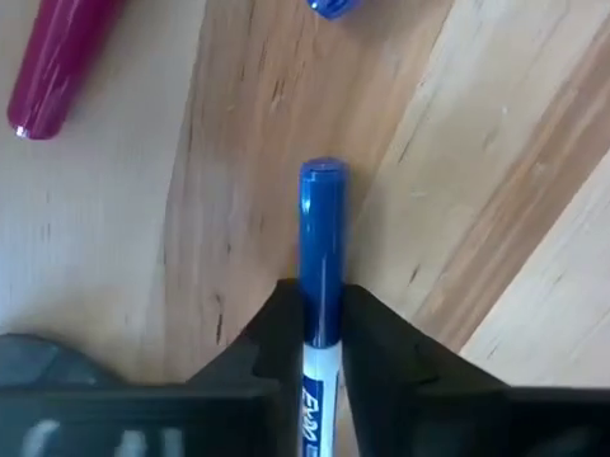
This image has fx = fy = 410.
the spot at pixel column 435, row 343 camera distance (mm) = 72
the blue cap seen at column 322, row 216–the white barrel seen at column 319, row 396 distance (mm) = 48
shallower of the white barrel seen at column 319, row 396 and the dark red marker seen at column 59, row 70 = dark red marker
direct distance the dark red marker seen at column 59, row 70–the spot at pixel column 156, row 253 (mm) = 41
